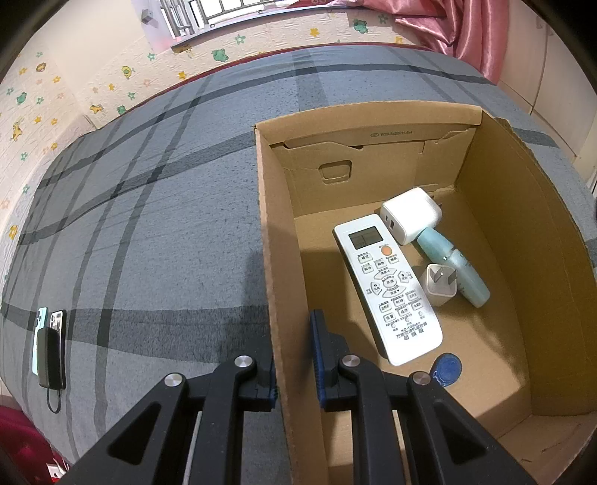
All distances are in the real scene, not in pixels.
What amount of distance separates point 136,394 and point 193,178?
306mm

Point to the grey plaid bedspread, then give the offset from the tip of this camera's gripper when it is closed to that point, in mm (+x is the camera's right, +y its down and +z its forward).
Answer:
[149, 224], offset (-211, -84, 156)

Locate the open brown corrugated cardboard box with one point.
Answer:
[530,231]

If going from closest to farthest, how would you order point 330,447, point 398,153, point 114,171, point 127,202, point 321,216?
1. point 330,447
2. point 398,153
3. point 321,216
4. point 127,202
5. point 114,171

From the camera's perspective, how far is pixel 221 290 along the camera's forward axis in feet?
0.710

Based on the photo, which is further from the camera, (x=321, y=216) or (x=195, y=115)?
(x=195, y=115)

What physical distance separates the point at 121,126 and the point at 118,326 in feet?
2.613

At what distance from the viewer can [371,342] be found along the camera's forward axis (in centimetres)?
16.9

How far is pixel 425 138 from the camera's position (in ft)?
0.531

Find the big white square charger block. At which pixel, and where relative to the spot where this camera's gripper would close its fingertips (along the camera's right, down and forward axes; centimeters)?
(410, 215), offset (10.5, -7.4, 5.5)

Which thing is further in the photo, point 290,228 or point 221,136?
point 221,136

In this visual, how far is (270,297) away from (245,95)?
0.523 m

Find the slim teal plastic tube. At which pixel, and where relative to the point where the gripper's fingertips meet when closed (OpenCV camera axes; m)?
(455,263), offset (0.135, -0.030, 0.028)

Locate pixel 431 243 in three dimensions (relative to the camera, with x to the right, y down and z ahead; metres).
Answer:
(0.120, -0.013, 0.175)

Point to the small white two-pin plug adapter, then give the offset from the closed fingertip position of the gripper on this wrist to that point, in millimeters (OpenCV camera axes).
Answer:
(440,285), offset (112, -14, 19)

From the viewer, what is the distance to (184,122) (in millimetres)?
426

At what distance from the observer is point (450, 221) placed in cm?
20.1

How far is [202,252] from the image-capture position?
24.3 centimetres

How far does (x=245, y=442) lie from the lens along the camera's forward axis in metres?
0.145

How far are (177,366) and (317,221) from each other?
0.669 feet

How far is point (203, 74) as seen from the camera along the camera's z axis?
0.796 meters

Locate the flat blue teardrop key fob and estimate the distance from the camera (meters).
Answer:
(448, 370), 0.139 meters

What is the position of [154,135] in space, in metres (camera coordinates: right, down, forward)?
(-0.350, -0.308, 0.438)
